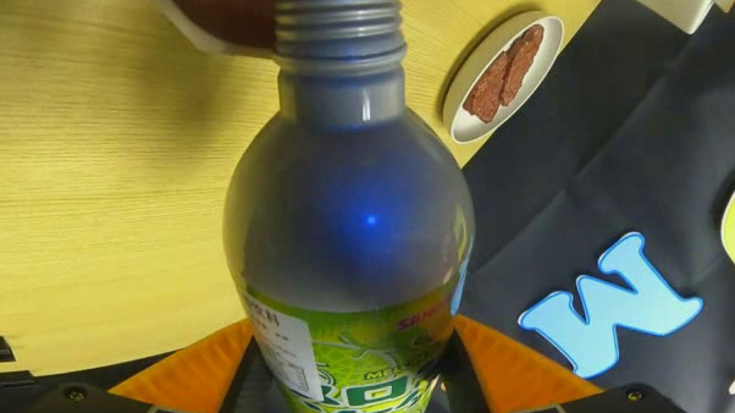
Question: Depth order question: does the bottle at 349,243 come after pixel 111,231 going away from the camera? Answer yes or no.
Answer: No

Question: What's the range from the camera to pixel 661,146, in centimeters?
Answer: 54.8 cm

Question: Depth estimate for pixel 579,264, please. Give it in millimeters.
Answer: 672 mm

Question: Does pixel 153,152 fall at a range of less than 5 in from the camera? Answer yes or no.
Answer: No

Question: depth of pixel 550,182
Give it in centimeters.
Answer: 67.4 cm

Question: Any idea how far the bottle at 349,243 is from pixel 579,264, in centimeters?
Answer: 72.6 cm

